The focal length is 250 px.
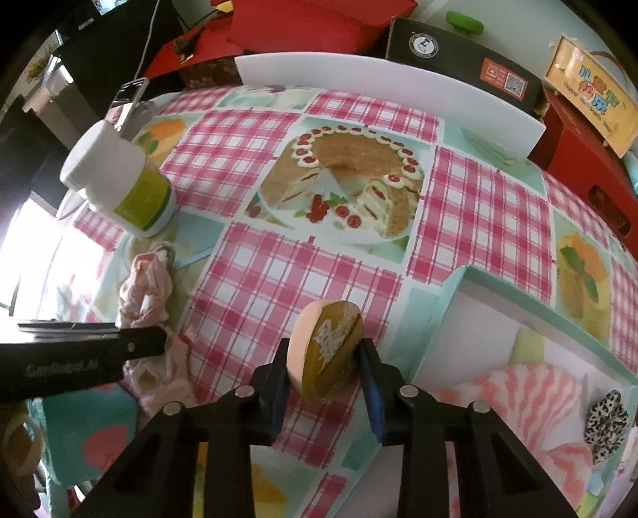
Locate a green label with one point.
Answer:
(145, 199)

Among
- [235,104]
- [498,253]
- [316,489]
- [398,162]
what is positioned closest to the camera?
[316,489]

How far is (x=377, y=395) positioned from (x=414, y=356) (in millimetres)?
58

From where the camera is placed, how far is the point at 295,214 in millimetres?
159

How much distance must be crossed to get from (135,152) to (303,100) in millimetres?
165

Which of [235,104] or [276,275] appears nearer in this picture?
[276,275]

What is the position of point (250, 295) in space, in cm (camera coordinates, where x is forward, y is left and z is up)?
(14.5, 4.4, -0.9)

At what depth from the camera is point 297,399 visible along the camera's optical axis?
12.3 cm

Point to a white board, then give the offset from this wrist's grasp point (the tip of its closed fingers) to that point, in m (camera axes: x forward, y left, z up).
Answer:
(379, 80), offset (0.071, -0.061, 0.260)

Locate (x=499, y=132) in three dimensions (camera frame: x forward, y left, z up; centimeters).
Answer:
(18.4, -19.8, 16.7)

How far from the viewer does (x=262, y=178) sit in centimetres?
17.1

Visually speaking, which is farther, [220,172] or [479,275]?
[220,172]

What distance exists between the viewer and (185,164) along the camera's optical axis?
18.8 cm

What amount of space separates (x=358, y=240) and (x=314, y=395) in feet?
0.312

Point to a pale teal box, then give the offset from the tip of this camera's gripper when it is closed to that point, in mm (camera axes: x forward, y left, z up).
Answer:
(518, 291), offset (-28, -104, 31)

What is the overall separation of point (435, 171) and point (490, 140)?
0.316ft

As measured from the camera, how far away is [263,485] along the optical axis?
10.6 centimetres

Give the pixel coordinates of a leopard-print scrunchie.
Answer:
(606,422)

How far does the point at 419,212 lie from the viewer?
0.152m

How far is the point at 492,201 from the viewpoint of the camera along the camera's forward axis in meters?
0.150

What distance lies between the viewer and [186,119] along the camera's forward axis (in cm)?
21.2
